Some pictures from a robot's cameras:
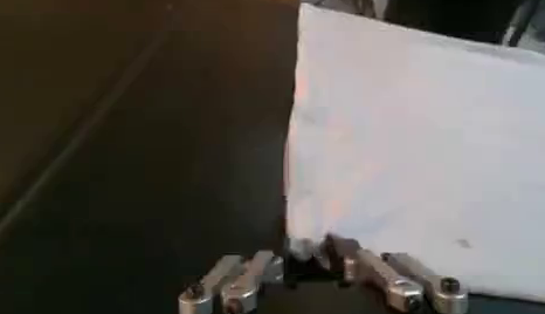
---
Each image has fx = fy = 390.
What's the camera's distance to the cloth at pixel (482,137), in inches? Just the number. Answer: 14.7
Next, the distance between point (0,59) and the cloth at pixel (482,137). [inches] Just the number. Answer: 18.0
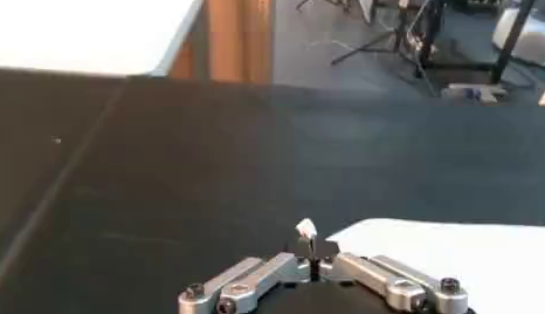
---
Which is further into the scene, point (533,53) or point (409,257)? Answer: point (533,53)
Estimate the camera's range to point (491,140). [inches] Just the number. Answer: 14.3
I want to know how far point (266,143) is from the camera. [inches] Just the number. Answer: 13.3
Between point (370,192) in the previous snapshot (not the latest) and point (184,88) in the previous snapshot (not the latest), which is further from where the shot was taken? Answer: point (184,88) in the previous snapshot (not the latest)
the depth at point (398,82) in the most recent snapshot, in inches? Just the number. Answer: 86.2
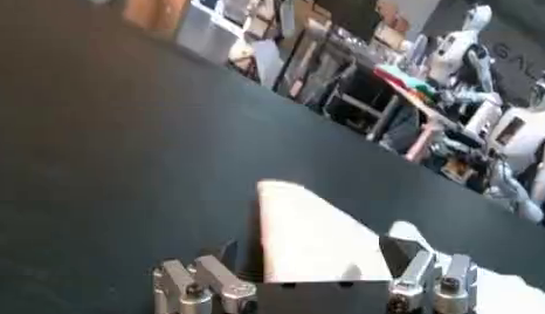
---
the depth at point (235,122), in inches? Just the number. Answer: 16.7
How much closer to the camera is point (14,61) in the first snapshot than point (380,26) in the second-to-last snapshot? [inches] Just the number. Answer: 101.0
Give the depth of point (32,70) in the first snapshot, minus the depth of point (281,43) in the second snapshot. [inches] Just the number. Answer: -87.9
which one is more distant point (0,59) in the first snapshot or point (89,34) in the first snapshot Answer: point (89,34) in the first snapshot
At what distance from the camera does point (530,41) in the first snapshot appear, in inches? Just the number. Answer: 100.0
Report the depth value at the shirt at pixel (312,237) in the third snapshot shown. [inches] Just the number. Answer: 10.2
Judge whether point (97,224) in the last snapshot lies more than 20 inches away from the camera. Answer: no
